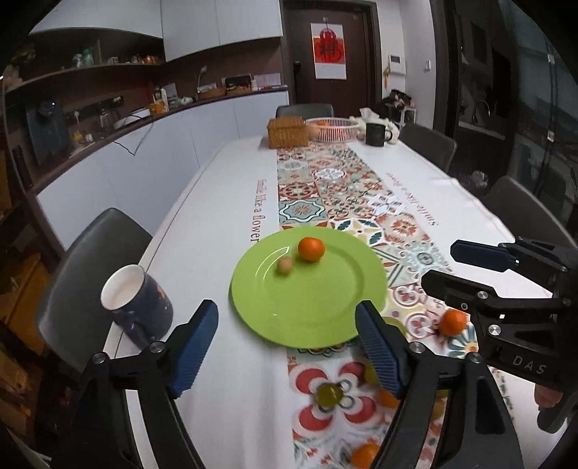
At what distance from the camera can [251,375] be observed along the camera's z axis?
221 mm

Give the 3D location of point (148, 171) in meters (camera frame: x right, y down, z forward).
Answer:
(-0.804, -0.430, 1.064)

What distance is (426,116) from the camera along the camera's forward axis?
145.5cm

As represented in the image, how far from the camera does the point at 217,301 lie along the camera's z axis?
1.005 ft

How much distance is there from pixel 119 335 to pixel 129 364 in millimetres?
294

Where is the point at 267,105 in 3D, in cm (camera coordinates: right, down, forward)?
(-16.2, -116.3, 158.6)

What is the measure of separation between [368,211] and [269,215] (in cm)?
21.0

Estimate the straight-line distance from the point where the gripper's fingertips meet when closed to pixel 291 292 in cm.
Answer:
17.4

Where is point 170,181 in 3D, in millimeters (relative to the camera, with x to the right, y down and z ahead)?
(-793, -434, 1324)

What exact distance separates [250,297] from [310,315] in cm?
8.3

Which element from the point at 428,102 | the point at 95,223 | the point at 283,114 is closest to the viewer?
the point at 95,223

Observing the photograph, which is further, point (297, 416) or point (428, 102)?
point (428, 102)

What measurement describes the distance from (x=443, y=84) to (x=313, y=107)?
3.906ft

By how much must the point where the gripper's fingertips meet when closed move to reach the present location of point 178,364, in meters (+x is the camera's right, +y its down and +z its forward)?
(-0.042, 0.011, -0.061)

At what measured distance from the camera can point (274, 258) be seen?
13.79 inches

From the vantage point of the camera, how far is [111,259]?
0.355 meters

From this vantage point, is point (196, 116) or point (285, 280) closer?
point (285, 280)

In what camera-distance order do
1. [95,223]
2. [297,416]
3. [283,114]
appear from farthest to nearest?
[283,114] > [95,223] > [297,416]

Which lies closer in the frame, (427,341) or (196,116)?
(427,341)

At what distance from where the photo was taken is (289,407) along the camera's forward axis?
0.189 metres

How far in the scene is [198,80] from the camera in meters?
1.549

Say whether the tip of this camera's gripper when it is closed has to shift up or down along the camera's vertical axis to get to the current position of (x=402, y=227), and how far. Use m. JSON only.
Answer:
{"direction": "up", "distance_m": 0.070}

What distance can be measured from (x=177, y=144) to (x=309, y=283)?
63.03 inches

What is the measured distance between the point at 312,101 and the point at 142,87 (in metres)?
1.710

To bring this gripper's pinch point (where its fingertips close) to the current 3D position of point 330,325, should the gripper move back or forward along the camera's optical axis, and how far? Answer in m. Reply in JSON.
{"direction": "forward", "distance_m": 0.119}

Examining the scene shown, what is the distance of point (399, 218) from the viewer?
1.368 feet

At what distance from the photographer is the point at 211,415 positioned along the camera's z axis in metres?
0.181
